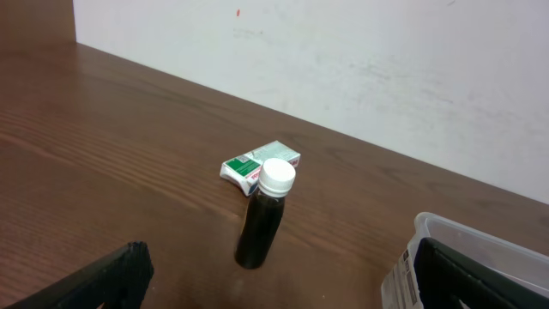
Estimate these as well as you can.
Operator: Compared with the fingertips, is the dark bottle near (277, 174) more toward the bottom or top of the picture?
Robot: top
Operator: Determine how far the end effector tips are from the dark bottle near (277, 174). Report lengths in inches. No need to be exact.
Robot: 5 in
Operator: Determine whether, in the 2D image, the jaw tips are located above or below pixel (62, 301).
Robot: above
